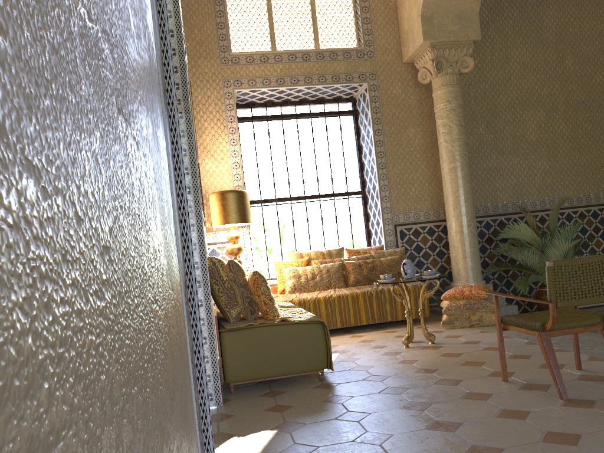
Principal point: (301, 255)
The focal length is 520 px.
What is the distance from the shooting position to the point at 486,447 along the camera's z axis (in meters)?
3.68

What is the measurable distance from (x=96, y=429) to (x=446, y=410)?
14.8 feet

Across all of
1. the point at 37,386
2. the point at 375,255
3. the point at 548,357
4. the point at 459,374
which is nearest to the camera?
the point at 37,386

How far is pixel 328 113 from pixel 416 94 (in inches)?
77.3

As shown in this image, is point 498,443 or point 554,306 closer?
point 498,443

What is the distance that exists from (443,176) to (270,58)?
427 cm

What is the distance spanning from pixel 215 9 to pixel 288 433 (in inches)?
356

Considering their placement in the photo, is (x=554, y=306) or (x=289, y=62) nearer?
(x=554, y=306)

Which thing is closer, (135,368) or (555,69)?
(135,368)

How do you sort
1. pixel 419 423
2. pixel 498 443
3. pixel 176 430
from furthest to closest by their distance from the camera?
pixel 419 423
pixel 498 443
pixel 176 430

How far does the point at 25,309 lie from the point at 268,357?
571cm

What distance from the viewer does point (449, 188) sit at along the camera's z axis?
10440 mm

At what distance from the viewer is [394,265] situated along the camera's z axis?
1024 cm

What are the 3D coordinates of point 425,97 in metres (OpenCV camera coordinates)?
(2.65, -3.41, 11.21)

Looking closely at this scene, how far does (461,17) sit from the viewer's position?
1019 cm

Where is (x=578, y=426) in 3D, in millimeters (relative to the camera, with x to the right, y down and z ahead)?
(2057, 1270, 3878)

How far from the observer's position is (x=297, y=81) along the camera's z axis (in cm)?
1077

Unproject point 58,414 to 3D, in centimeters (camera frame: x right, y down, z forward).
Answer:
(-17, 11, 37)

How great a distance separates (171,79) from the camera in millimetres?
2056

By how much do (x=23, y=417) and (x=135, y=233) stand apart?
0.56 metres

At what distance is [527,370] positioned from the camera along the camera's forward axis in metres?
5.59

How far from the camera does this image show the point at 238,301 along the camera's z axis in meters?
6.15

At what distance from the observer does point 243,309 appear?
6132 millimetres
